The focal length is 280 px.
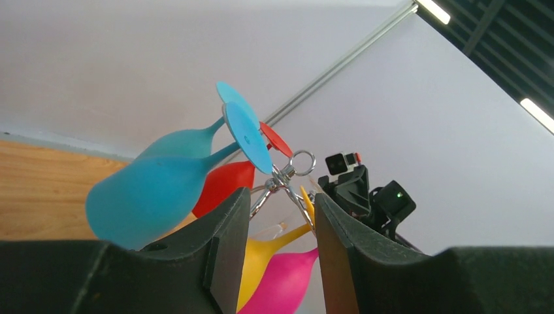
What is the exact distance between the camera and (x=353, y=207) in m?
0.464

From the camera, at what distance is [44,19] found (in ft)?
1.238

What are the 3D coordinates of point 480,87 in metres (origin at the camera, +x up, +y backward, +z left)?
(0.222, -0.853, -0.608)

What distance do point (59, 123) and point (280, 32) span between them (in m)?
0.509

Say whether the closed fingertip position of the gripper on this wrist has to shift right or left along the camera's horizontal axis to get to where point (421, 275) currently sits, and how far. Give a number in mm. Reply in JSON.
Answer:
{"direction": "right", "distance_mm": 21}

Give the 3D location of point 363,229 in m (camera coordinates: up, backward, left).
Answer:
(-0.023, -0.093, -0.027)

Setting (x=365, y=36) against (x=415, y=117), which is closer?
(x=415, y=117)

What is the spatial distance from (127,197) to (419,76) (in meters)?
0.933

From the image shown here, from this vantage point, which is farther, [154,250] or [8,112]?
[8,112]

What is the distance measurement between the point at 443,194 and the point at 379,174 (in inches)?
7.57

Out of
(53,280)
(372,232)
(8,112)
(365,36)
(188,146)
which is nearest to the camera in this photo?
(53,280)

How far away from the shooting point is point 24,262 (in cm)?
3.3

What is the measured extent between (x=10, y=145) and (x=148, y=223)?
0.376 metres

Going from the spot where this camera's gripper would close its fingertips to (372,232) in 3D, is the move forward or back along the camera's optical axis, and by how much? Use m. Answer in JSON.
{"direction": "back", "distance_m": 0.060}

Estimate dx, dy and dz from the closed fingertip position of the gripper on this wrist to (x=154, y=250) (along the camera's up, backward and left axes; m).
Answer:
(-0.003, 0.081, 0.030)

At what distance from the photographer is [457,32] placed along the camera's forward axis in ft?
8.156

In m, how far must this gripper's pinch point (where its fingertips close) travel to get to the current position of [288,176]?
0.194

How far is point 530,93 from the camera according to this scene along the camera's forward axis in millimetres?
2204

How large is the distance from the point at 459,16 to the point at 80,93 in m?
2.871

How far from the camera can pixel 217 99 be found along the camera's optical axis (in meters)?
0.754

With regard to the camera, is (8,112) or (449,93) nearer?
(8,112)

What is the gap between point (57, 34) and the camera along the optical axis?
40.1cm

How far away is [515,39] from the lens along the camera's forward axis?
2.066m

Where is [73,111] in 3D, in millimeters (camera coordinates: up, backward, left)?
(89, -515, 386)

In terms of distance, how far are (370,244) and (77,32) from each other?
0.517 metres

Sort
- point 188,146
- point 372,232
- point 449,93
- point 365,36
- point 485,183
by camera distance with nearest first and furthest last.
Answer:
point 372,232 → point 188,146 → point 485,183 → point 449,93 → point 365,36

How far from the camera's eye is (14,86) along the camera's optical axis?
42.2 cm
